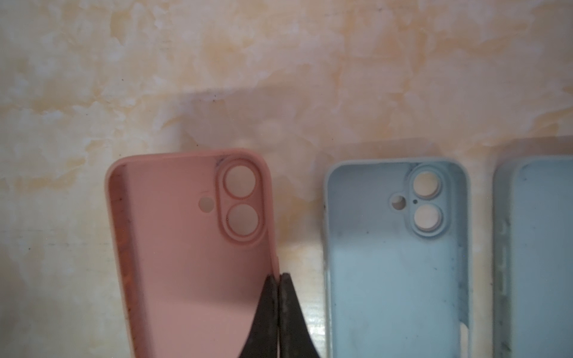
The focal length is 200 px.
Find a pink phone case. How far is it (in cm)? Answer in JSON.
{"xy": [194, 270], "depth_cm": 9.6}
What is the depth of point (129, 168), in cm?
9.3
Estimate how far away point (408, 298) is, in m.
0.116
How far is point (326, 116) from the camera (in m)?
0.120
